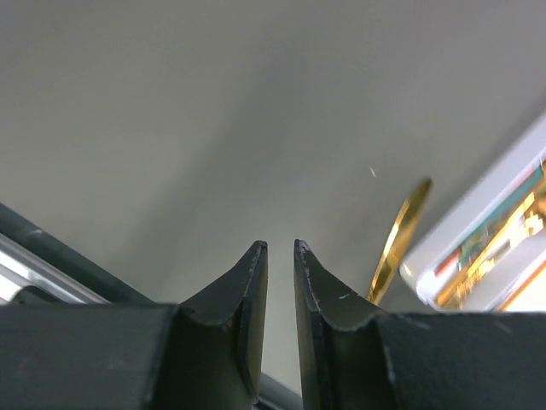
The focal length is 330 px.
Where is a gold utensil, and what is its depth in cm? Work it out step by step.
Position in the image: (401, 239)
Edge pixels: (388, 235), (410, 244)
Span in pixels = √((410 − 388)² + (244 − 235)²) = 24 px
True span ≈ 2.4 cm
Distance = focal length × true span / span in pixels = 330 × 2.4 / 24 = 33.0 cm
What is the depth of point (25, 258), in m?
0.298
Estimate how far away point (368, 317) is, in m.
0.033
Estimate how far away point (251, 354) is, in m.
0.076
